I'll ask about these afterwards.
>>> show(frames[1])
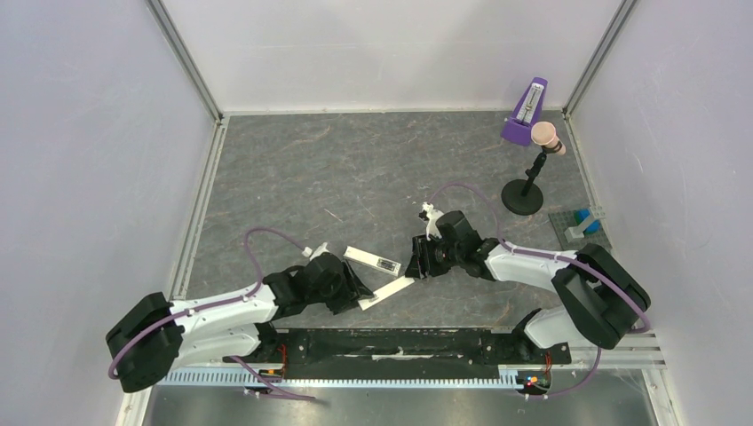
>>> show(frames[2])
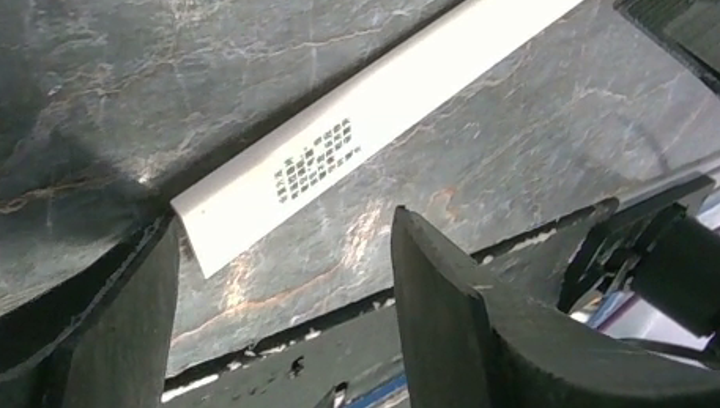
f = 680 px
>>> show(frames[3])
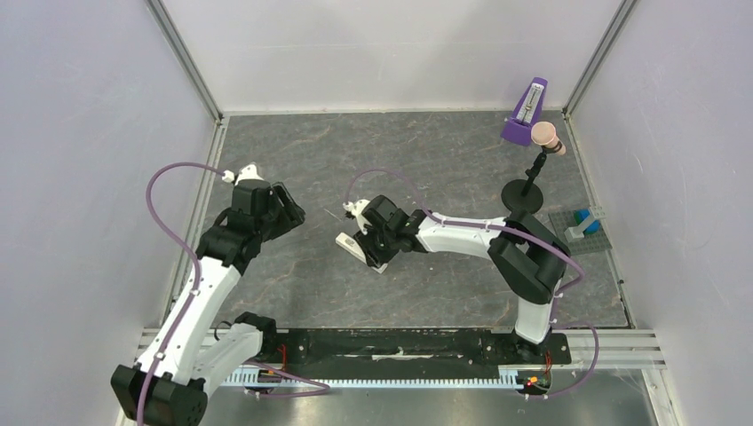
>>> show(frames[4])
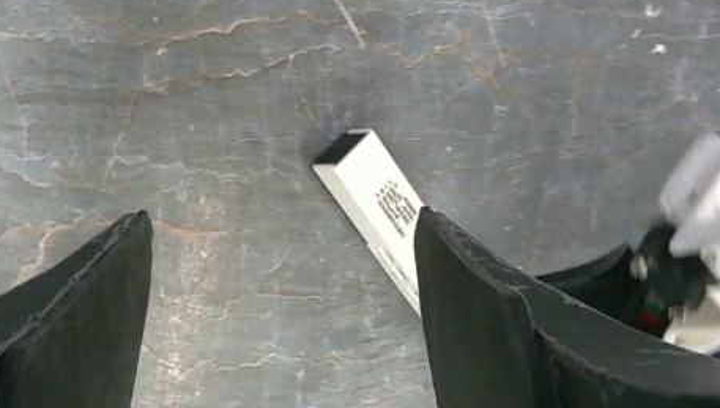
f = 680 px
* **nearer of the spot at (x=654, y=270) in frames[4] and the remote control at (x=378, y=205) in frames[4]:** the spot at (x=654, y=270) in frames[4]
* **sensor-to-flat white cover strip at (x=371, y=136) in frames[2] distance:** 0.176m
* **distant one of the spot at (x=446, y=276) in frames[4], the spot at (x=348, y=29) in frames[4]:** the spot at (x=348, y=29) in frames[4]
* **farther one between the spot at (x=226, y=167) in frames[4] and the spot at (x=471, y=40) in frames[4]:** the spot at (x=471, y=40) in frames[4]
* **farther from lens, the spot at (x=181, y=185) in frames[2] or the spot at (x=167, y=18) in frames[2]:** the spot at (x=181, y=185) in frames[2]
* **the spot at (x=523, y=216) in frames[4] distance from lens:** 0.406m
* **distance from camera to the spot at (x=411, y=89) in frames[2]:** 0.178m
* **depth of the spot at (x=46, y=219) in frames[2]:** 0.124m
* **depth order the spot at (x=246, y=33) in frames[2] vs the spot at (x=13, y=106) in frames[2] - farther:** the spot at (x=246, y=33) in frames[2]
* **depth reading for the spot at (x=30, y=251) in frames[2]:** 0.126m
